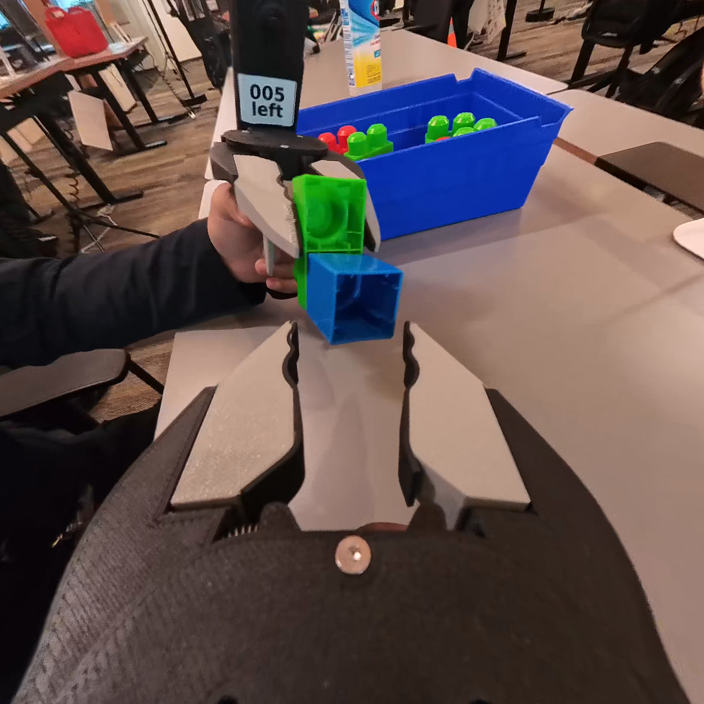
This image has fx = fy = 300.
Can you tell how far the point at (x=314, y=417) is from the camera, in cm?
about 24.5 cm

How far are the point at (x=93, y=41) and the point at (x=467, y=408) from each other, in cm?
about 480.2 cm

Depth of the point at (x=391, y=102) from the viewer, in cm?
about 42.4 cm

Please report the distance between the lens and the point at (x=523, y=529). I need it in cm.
about 5.7 cm

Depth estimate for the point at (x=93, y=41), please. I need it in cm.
about 284.6 cm

